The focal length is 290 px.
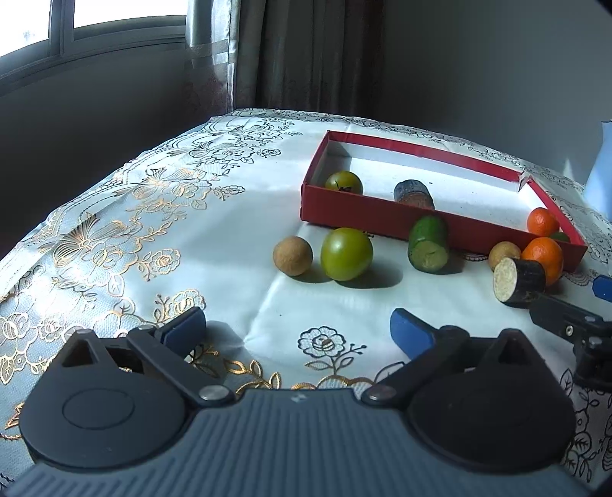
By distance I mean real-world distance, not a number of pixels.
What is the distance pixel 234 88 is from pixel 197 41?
0.618 ft

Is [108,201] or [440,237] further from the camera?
[108,201]

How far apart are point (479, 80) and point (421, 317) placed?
1.232 meters

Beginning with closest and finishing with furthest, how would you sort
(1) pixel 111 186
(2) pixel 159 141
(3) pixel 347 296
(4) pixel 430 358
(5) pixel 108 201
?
(4) pixel 430 358 < (3) pixel 347 296 < (5) pixel 108 201 < (1) pixel 111 186 < (2) pixel 159 141

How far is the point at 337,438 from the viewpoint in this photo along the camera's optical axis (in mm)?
46

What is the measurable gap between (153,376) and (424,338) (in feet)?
0.325

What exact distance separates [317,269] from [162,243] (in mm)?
120

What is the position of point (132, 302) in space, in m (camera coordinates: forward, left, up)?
(0.154, 0.103, -0.038)

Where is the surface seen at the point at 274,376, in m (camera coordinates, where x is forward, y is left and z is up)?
(0.126, 0.011, -0.064)

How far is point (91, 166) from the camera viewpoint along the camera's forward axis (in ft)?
1.897

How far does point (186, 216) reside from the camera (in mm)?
237

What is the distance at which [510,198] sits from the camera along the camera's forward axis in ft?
1.036

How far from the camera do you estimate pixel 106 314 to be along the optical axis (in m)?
0.142

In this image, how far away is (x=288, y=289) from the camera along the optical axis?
17.6 cm

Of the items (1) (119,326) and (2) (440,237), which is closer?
(1) (119,326)

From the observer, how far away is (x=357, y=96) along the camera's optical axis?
111.7 centimetres

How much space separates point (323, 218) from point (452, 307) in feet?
0.400

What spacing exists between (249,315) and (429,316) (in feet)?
0.362

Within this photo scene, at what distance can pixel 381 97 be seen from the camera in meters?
1.179

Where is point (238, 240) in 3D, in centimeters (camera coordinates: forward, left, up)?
(21.4, 4.5, 0.1)

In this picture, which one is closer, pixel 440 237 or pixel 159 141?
pixel 440 237

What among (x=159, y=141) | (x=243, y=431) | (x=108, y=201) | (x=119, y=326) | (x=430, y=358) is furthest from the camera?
(x=159, y=141)

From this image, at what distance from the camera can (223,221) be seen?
235mm
